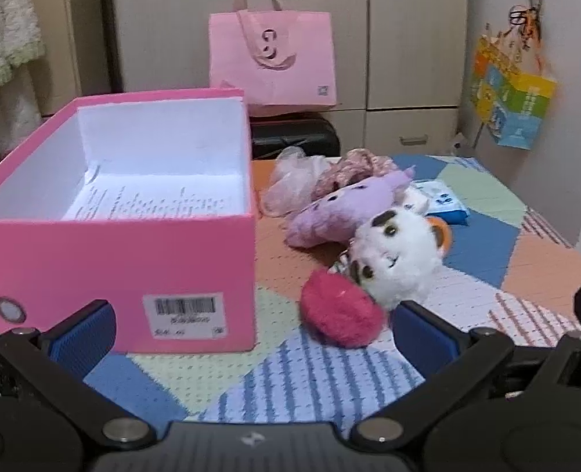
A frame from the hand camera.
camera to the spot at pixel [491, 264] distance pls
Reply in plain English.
Estimated at 14.7 in.
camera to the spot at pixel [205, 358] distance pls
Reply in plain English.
Estimated at 11.1 in.
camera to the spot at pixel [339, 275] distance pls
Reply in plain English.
Estimated at 11.6 in.
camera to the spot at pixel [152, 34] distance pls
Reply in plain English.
Estimated at 39.6 in.
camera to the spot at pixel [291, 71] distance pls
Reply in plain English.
Estimated at 39.9 in.
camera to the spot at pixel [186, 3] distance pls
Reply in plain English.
Estimated at 38.7 in.
